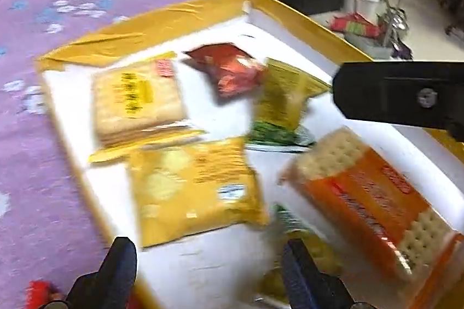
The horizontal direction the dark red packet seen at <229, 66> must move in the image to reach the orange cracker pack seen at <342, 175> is right.
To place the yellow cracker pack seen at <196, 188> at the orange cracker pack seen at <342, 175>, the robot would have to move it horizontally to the right in the image.
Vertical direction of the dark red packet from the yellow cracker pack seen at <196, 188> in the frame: up
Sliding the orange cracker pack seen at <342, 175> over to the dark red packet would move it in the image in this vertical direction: up.
